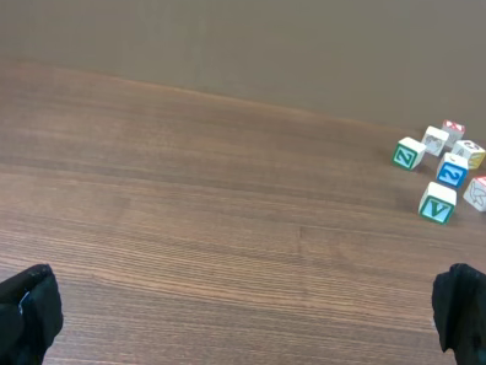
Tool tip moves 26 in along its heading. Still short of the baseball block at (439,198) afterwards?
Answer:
No.
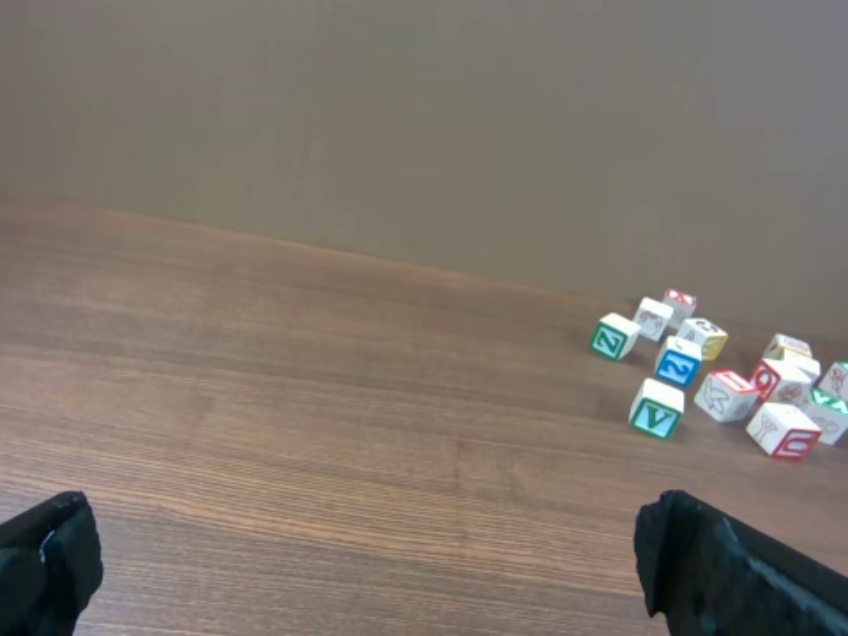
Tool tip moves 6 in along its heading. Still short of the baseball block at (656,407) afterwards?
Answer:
Yes.
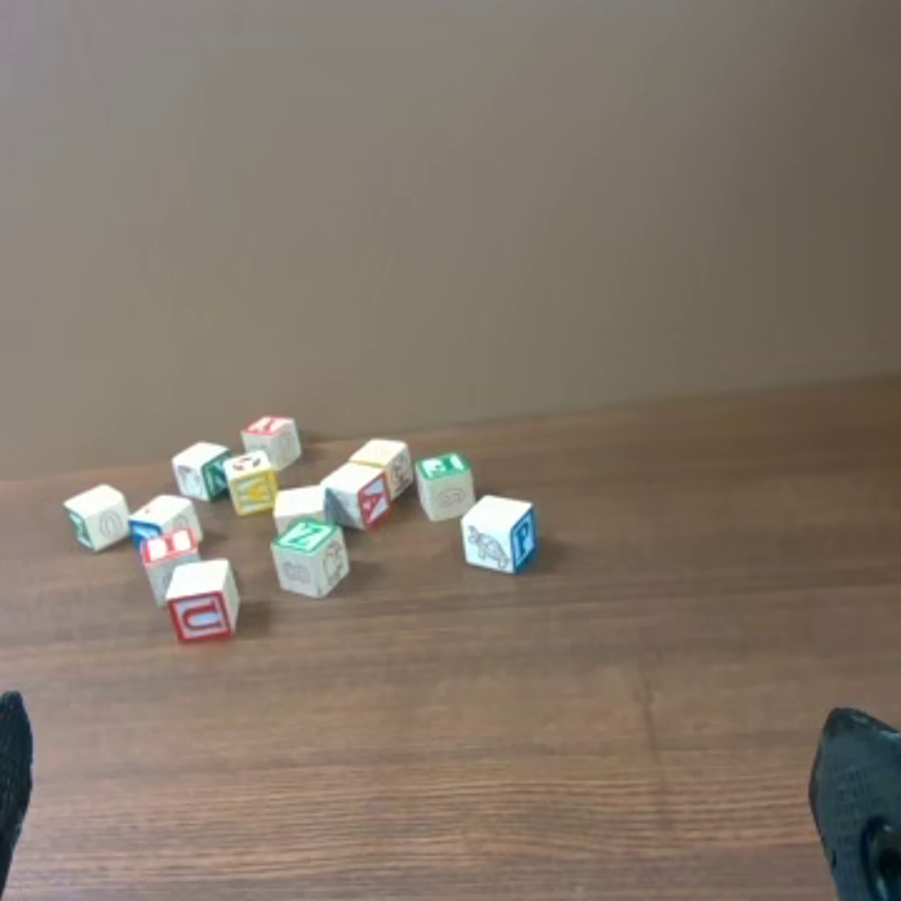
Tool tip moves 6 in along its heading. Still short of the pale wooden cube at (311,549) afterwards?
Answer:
Yes.
